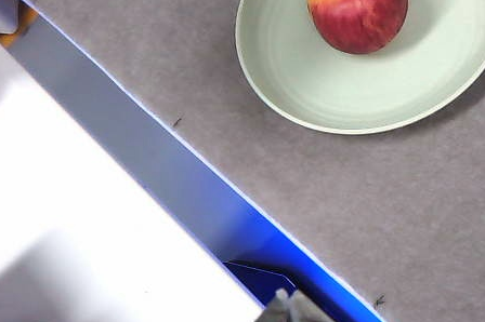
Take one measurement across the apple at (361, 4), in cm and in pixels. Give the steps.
Real span ~ 6.9 cm
Opposite edges: (307, 4), (407, 4)
Span in the image = 407 - 307 = 100 px
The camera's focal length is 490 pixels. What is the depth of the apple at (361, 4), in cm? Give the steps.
Depth = focal length * real span / span in the image = 490 * 6.9 / 100 = 33.8 cm
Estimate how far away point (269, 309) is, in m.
0.119
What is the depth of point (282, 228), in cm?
36.4
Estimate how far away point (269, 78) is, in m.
0.399
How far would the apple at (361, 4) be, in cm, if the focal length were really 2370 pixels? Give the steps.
Depth = focal length * real span / span in the image = 2370 * 6.9 / 100 = 163.5 cm
